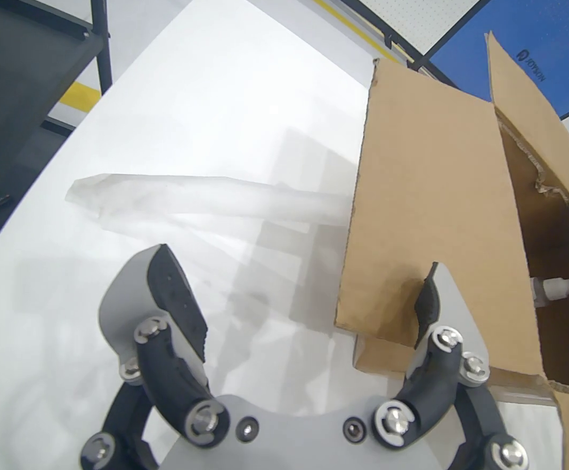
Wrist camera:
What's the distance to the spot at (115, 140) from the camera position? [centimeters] around 22.3 cm
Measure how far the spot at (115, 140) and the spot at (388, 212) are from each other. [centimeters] around 22.8 cm
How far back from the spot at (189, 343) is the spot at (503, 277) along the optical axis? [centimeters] around 4.6 cm
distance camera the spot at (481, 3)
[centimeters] around 161.6 cm
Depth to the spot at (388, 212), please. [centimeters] around 14.0 cm
